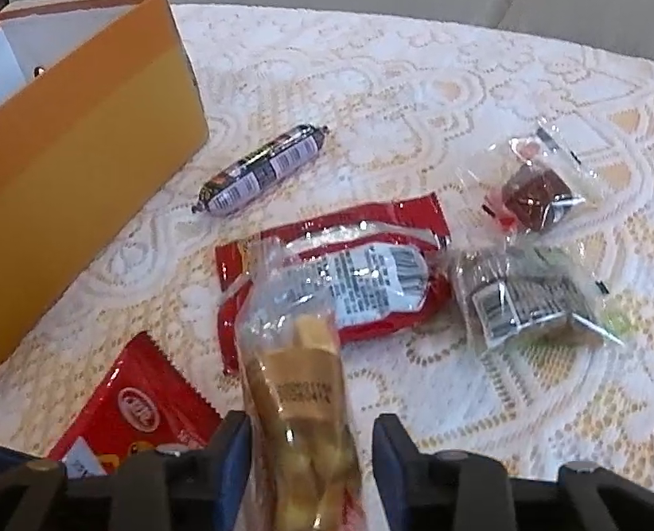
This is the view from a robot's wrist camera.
- Please give distance of the red-and-silver pack at <356, 282> from pixel <403, 489>. Report lengths in meters. Round it. Leave out the unit.
= 0.16
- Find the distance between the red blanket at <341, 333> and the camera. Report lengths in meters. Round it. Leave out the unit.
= Not in view.
